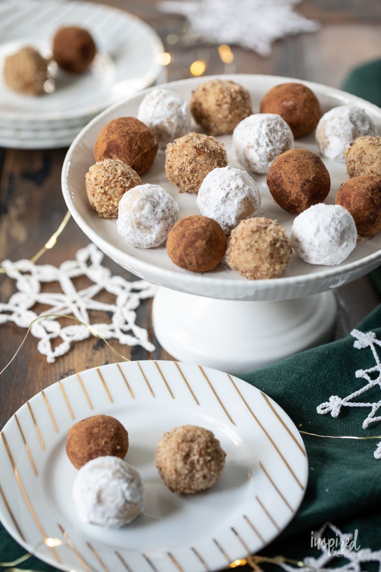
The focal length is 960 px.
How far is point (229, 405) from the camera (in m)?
0.463
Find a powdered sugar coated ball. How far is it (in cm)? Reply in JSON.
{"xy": [108, 492], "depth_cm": 40.8}
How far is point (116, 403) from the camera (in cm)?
46.6
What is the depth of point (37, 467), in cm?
43.6
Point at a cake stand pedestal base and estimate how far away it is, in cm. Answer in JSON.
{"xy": [240, 328], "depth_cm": 52.4}
